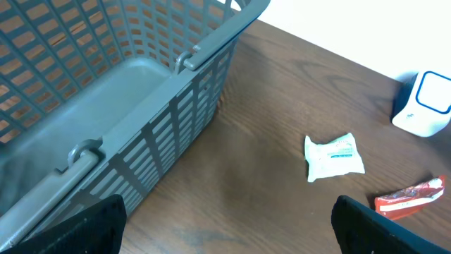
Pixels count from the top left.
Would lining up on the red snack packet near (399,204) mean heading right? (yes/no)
Yes
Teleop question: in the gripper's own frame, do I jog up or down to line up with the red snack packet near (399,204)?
Down
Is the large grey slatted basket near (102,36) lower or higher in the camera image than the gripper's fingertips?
Higher
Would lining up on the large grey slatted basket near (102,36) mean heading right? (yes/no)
No
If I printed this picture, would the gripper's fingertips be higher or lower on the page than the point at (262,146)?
Lower
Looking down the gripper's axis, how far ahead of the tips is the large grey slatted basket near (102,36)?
~37.6 centimeters
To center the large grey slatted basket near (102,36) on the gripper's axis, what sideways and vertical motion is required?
Left 23.1 centimeters, up 3.9 centimeters
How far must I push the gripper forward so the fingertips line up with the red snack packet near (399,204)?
~23.1 centimeters
